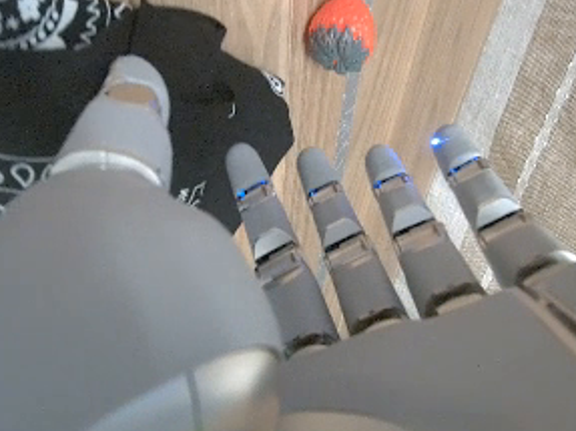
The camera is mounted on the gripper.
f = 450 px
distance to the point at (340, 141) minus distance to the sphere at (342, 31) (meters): 0.129
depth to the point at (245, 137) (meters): 0.257
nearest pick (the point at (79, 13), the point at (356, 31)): point at (79, 13)
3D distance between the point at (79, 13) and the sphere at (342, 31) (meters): 0.145
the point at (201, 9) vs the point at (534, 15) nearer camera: point at (201, 9)
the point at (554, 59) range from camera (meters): 0.467
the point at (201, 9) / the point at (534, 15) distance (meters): 0.403
